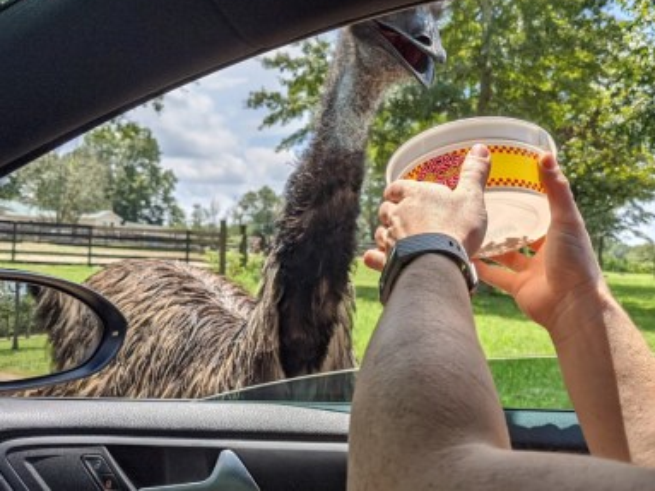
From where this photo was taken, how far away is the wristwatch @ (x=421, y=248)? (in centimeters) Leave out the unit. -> 122.0
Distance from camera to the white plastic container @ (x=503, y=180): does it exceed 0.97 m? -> Yes
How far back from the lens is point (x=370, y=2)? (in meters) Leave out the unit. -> 1.452
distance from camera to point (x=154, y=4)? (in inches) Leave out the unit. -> 55.1
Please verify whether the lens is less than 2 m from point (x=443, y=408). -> Yes
